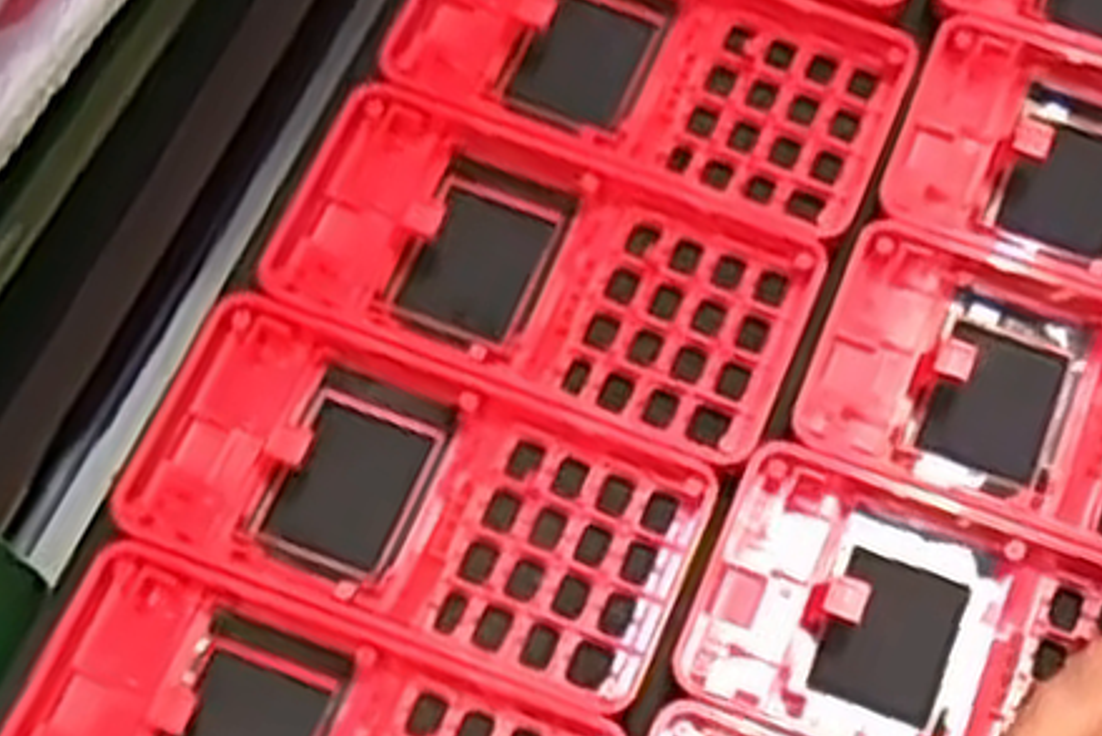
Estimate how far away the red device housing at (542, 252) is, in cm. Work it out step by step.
Endpoints: (299, 180), (790, 368)
Actual span ~ 12.2 cm
Span in the image = sqrt((790 - 299)**2 + (368 - 180)**2) = 526 px
Focal length ~ 1710 px
Depth = focal length * actual span / span in the image = 1710 * 12.2 / 526 = 39.7 cm
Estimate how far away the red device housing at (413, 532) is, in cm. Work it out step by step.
Endpoints: (160, 405), (677, 603)
Actual span ~ 12.4 cm
Span in the image = sqrt((677 - 160)**2 + (603 - 405)**2) = 554 px
Depth = focal length * actual span / span in the image = 1710 * 12.4 / 554 = 38.3 cm
